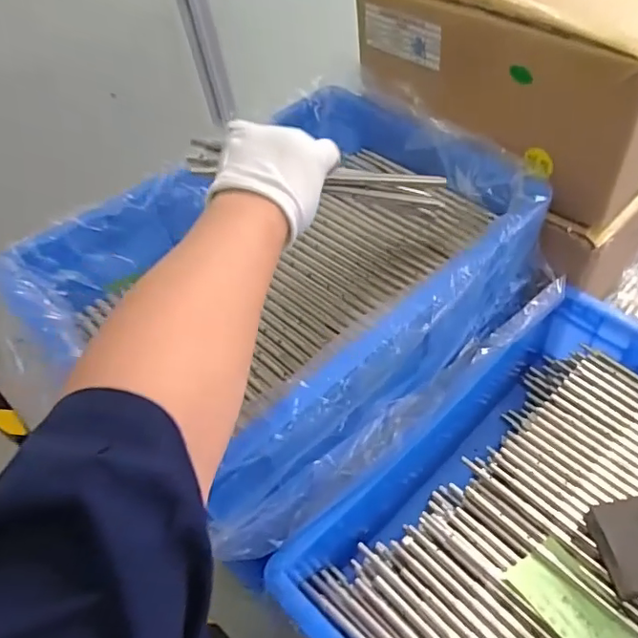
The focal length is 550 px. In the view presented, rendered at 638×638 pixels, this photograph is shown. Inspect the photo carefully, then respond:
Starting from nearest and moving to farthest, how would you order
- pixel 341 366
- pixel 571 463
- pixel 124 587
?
pixel 124 587 → pixel 341 366 → pixel 571 463

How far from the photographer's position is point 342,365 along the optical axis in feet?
1.240

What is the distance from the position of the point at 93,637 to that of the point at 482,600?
1.073ft

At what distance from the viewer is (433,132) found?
1.794 feet

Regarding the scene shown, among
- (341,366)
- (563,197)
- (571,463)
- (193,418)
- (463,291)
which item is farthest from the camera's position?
(563,197)

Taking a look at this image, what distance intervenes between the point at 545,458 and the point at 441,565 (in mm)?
136

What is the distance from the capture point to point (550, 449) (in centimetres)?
47.4

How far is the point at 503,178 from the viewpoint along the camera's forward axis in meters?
0.508

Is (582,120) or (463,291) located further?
(582,120)

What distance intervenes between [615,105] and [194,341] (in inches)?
15.15

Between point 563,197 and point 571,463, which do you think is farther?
point 563,197

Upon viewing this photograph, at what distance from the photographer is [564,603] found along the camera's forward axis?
38.6cm

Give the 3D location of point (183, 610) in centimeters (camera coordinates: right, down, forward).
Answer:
(-5.2, 11.5, 21.4)

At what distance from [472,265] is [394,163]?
0.752 ft

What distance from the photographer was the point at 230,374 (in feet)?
0.958

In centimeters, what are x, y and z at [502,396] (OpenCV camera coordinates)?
(20.7, 8.8, 58.7)

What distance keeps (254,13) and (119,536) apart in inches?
47.28

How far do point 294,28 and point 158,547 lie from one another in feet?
4.080

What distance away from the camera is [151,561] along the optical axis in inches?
7.56

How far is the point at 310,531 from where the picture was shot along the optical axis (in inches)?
16.33

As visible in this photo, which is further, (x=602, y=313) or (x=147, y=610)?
(x=602, y=313)

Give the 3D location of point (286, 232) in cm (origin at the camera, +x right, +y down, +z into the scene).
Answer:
(-2.0, -5.8, 38.9)

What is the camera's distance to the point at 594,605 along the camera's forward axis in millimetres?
387
